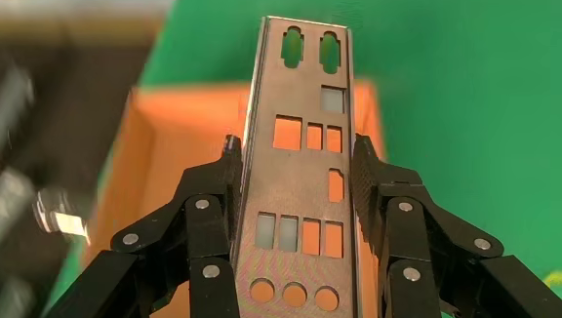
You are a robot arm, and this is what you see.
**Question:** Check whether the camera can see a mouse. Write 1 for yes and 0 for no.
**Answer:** 0

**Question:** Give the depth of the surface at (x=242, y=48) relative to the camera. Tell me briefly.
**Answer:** Depth: 413mm.

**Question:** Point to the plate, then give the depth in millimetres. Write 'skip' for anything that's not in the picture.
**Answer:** (x=298, y=201), 155mm

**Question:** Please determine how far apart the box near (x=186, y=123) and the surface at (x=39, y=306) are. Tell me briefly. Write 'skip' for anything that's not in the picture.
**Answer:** The distance is about 218mm.

